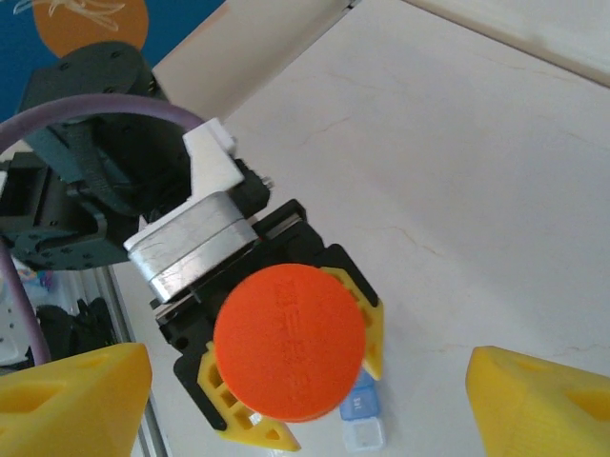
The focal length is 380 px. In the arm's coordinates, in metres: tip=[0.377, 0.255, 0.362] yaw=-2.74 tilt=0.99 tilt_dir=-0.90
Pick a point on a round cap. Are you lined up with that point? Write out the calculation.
Round cap: at (289, 332)
Where the gripper would land if lowered straight down: (341, 373)
Gap right in the image ≈ -0.016 m
Gap up in the image ≈ 0.012 m
Image right, in the arm's axes = (cos(yaw), sin(yaw)) = (cos(-2.74), sin(-2.74)) = (-0.920, -0.391)
Image up, in the arm's axes = (-sin(yaw), cos(yaw)) = (0.391, -0.920)
Move = gap right × image right + gap up × image up = -0.016 × (-0.920, -0.391) + 0.012 × (0.391, -0.920) = (0.019, -0.005) m
Goal = tip + move = (0.377, 0.255) + (0.019, -0.005) = (0.396, 0.250) m
Distance to move = √(0.019² + (-0.005)²) = 0.01965 m
Lined up (within 0.02 m)? 0.01965 < 0.02, so yes
